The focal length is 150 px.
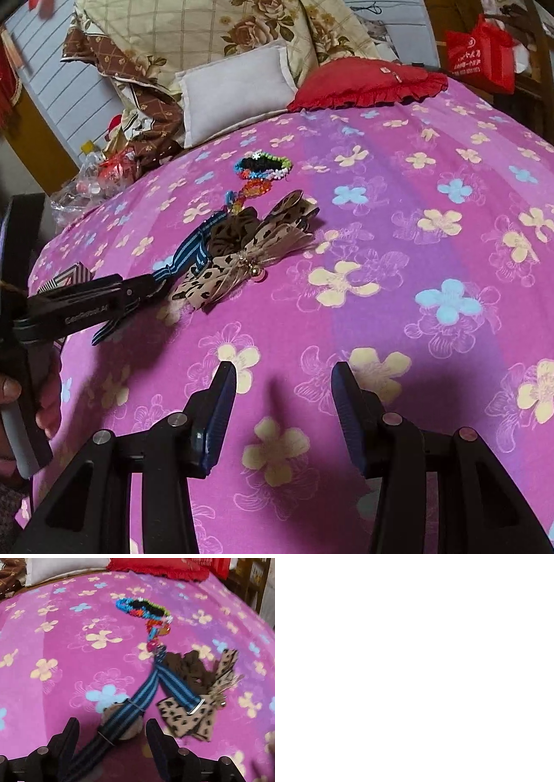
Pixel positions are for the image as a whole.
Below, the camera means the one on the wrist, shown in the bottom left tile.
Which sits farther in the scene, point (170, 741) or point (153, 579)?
point (153, 579)

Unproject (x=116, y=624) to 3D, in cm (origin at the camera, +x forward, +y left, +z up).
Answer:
(24.3, 3.3, 7.6)

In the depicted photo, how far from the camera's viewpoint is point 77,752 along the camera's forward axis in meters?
0.118

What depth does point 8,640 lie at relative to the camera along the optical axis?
205 millimetres

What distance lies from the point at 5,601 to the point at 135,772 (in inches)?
23.03

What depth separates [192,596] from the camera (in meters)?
0.368

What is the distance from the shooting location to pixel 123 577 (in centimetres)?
41.4

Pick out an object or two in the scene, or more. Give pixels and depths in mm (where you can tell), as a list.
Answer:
- leopard-print bow (191, 719): 138 mm
- pink flowered cloth (40, 635): 216 mm
- brown scrunchie (189, 667): 171 mm
- colourful beaded bracelet (141, 609)
- blue striped strap (134, 702): 151 mm
- red cushion (159, 560): 463 mm

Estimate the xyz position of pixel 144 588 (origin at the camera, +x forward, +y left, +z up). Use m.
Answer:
(0.365, -0.025, 0.216)

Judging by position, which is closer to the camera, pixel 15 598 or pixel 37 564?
pixel 15 598

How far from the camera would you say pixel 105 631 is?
228 millimetres

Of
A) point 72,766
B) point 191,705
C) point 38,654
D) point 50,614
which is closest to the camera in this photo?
point 72,766

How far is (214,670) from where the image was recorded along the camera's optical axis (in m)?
0.203

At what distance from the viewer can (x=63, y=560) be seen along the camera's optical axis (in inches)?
19.78

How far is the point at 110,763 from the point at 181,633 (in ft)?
0.721

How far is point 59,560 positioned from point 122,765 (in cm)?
77.0

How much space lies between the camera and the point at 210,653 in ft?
0.739

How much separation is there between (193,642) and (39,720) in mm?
243
